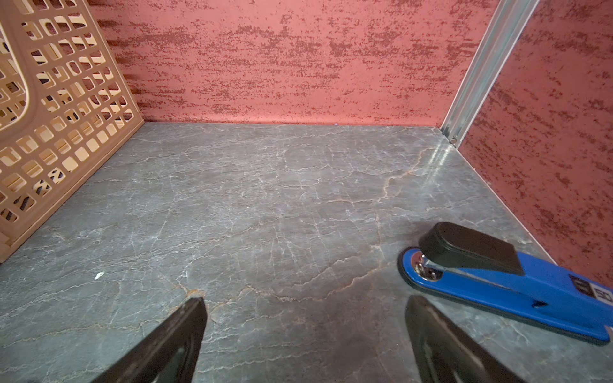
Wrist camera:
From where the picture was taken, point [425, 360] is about 8 cm away.
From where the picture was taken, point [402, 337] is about 17 cm away.
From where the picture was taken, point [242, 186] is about 30 cm away.
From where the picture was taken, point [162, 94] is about 41 cm away.
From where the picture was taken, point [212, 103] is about 42 cm away.
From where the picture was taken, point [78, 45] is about 30 cm away.
